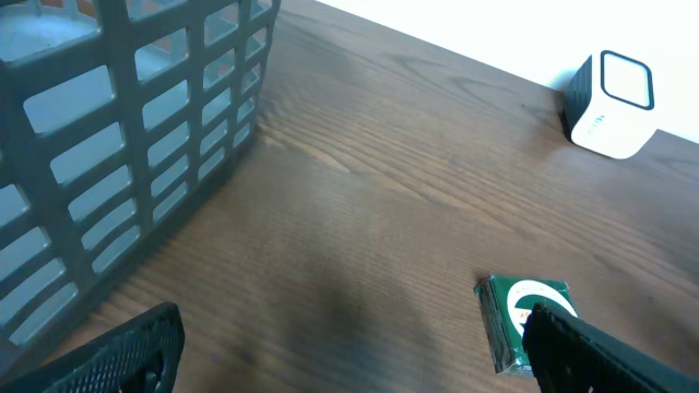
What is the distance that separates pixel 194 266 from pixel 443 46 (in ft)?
1.657

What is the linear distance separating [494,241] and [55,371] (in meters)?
0.305

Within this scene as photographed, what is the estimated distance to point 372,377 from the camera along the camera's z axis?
0.213 meters

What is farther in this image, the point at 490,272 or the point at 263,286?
the point at 490,272

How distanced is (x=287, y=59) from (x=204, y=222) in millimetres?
250

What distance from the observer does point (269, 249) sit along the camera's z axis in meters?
0.251

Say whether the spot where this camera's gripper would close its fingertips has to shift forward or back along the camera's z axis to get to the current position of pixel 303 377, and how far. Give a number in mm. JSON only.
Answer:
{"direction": "forward", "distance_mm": 108}

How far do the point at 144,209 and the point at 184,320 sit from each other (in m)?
0.073

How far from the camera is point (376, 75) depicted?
0.449m

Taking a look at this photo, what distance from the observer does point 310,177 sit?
30.6cm

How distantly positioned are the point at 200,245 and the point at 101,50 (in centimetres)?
16.0

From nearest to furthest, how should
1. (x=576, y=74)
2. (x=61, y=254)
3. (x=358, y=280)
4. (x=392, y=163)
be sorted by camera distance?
(x=61, y=254)
(x=358, y=280)
(x=392, y=163)
(x=576, y=74)

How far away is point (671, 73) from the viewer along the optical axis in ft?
1.683

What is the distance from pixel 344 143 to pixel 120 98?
23.9cm

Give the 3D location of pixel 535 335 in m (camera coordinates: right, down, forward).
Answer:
(0.045, 0.034, 0.087)

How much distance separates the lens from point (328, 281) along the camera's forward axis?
0.246 metres

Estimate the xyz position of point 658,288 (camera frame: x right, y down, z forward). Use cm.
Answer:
(28.2, 8.4, 32.4)

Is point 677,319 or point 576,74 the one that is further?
point 576,74

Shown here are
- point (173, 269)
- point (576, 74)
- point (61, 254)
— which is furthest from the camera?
point (576, 74)

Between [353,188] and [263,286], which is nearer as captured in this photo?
[263,286]

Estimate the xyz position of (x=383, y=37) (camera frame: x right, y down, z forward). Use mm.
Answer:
(46, -239, 528)

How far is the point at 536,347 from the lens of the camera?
8.6cm

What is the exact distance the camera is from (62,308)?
0.519ft

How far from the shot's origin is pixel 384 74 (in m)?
0.455

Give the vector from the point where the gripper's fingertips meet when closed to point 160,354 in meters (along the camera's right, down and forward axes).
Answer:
(-0.047, 0.005, -0.008)

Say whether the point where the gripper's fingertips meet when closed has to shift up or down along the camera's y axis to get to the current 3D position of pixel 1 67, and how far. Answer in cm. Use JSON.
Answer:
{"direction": "up", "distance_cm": 6.4}

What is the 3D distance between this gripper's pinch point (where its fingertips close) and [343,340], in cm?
13.9
